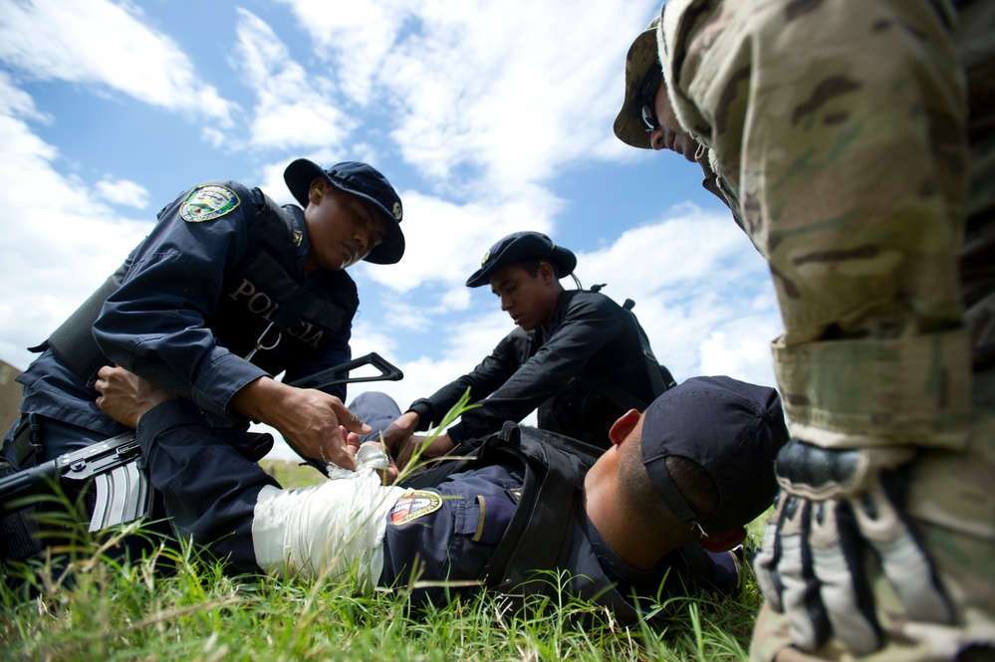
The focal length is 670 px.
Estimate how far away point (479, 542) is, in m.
0.94
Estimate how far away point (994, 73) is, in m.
0.51
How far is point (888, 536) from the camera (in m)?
0.48
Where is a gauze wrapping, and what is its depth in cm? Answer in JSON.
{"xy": [328, 524], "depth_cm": 92.6}
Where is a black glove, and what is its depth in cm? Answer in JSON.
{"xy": [840, 543], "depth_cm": 49.6}
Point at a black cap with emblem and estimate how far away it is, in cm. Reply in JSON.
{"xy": [360, 187], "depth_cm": 163.6}
